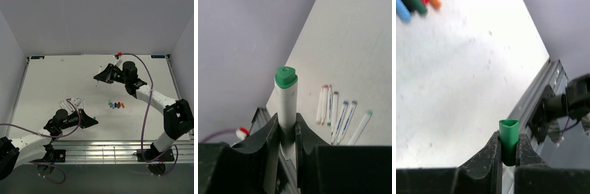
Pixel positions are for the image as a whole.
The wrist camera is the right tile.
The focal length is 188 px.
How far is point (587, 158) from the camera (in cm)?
75.6
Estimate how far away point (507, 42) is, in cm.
44.6
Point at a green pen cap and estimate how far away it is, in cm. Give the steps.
Position in the image: (509, 136)
Edge pixels: (508, 119), (508, 166)
Size in pixels = 166 - 119 = 47 px
Physical size ≈ 3.1 cm
Depth = focal length × physical size / size in pixels = 188 × 3.1 / 47 = 12.4 cm
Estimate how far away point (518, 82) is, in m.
0.444
